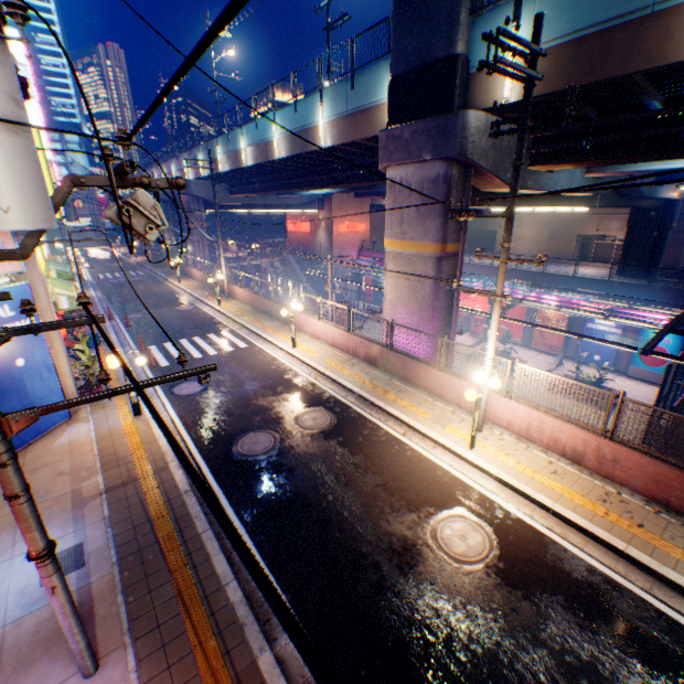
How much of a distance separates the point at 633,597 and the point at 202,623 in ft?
24.5

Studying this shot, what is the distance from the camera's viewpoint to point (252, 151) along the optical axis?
24.6m

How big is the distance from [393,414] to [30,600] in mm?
9169

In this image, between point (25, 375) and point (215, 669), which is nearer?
point (215, 669)

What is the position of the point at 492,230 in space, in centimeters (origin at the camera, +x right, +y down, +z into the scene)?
(2345, -1742, 5464)

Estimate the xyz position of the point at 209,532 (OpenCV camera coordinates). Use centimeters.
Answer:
(-277, 396, 739)

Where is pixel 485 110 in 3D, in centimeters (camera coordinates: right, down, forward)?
(472, -757, 1151)

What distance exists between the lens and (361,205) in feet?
157

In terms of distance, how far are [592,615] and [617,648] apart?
49 centimetres

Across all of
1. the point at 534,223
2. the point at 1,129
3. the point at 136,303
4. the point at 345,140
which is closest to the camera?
the point at 1,129

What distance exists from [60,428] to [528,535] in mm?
13253

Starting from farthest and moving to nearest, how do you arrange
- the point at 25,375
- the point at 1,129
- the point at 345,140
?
the point at 345,140, the point at 25,375, the point at 1,129

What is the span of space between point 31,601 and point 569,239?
5675cm

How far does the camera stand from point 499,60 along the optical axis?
6584 mm

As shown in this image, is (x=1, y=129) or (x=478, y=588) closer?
(x=1, y=129)

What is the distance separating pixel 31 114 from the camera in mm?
44536

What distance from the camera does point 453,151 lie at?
1168cm

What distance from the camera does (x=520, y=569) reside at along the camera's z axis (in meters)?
6.73

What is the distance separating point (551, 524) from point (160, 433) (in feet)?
34.7

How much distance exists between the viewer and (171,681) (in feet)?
16.6

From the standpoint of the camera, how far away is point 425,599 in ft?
20.5

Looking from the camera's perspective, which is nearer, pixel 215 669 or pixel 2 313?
pixel 215 669

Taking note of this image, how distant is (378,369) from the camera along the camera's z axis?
14.8m
